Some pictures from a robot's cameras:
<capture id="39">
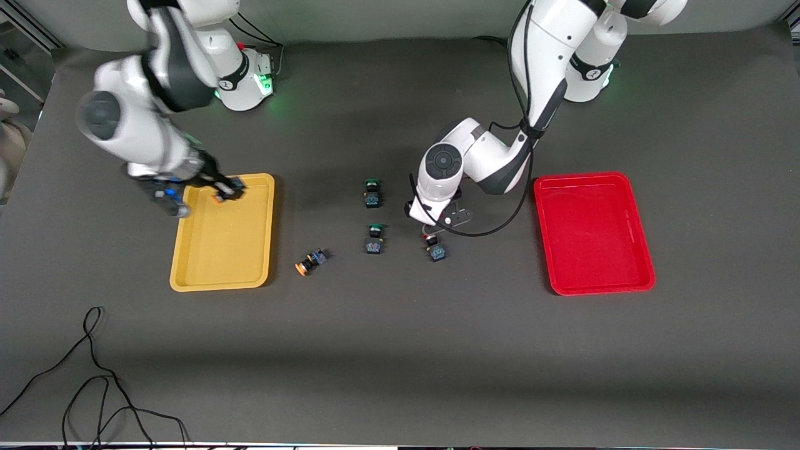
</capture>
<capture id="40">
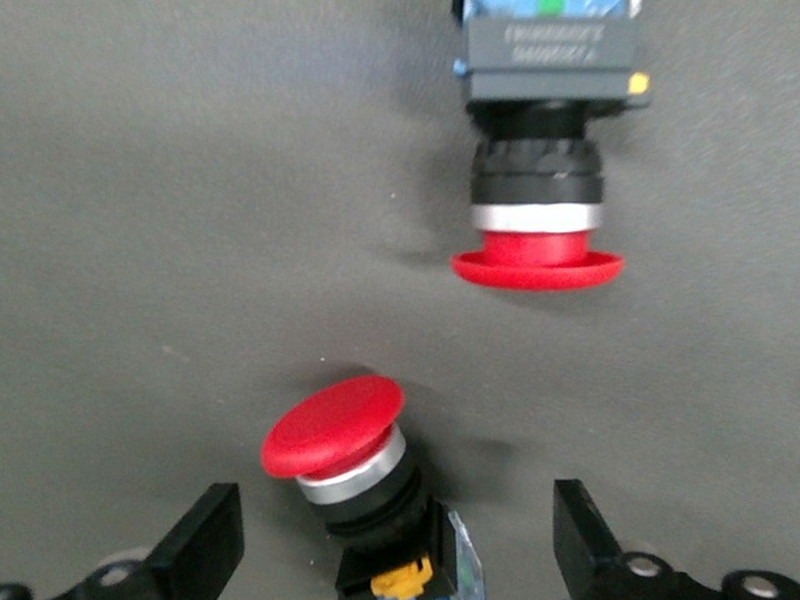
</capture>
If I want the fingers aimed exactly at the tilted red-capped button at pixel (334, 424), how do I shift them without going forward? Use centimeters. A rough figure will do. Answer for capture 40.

1 left, then 4 up

